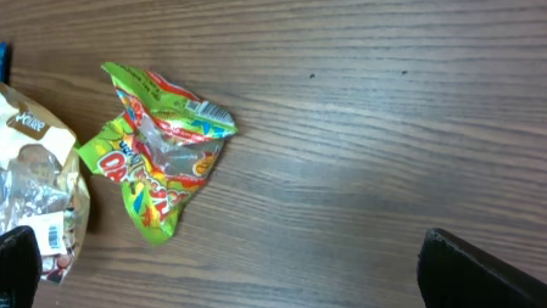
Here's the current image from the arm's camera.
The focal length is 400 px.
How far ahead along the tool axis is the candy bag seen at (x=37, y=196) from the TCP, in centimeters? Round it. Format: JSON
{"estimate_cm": 24}
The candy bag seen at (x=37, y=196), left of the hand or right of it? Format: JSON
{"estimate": "left"}
